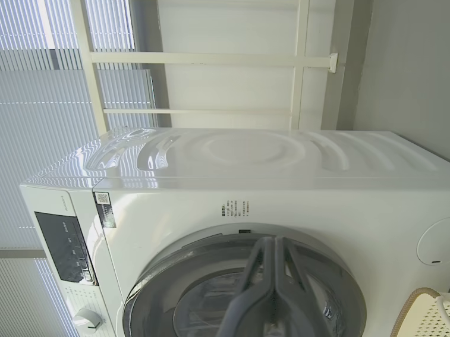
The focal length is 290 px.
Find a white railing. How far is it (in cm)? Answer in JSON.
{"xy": [298, 61], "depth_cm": 103.4}
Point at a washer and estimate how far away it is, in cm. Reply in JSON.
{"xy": [155, 205], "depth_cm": 44.0}
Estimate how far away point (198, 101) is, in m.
1.102
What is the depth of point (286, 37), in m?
1.035
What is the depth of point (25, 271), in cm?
157.0
